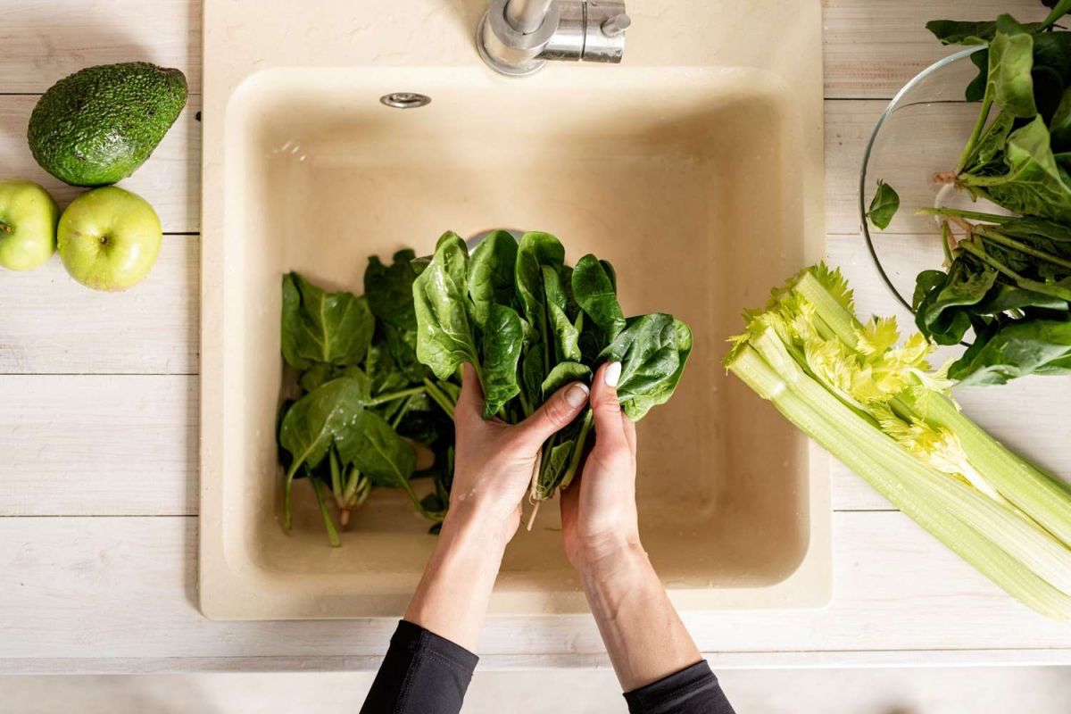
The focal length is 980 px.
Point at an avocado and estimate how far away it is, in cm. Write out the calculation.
Pixel: (103, 120)
Edge pixels: (33, 156), (186, 79)
Span in pixels = sqrt((186 - 33)**2 + (156 - 79)**2) = 171 px
True span ~ 12.0 cm
Depth = focal length * true span / span in pixels = 980 * 12.0 / 171 = 68.8 cm
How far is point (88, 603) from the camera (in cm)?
74.1
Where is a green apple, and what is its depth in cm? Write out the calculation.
Pixel: (109, 239)
Edge pixels: (87, 286), (130, 193)
Span in pixels = sqrt((130 - 87)**2 + (286 - 193)**2) = 102 px
True span ~ 7.5 cm
Depth = focal length * true span / span in pixels = 980 * 7.5 / 102 = 72.1 cm
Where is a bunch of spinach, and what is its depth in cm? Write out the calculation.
Pixel: (360, 394)
Edge pixels: (338, 543), (369, 261)
Span in pixels = sqrt((369 - 338)**2 + (543 - 261)**2) = 284 px
True span ~ 24.6 cm
Depth = focal length * true span / span in pixels = 980 * 24.6 / 284 = 84.9 cm
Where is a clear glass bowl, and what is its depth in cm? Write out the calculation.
Pixel: (915, 167)
Edge pixels: (893, 294), (944, 58)
Span in pixels = sqrt((944 - 893)**2 + (294 - 58)**2) = 241 px
True span ~ 18.3 cm
Depth = focal length * true span / span in pixels = 980 * 18.3 / 241 = 74.4 cm
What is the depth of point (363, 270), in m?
0.891
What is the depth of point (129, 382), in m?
0.746
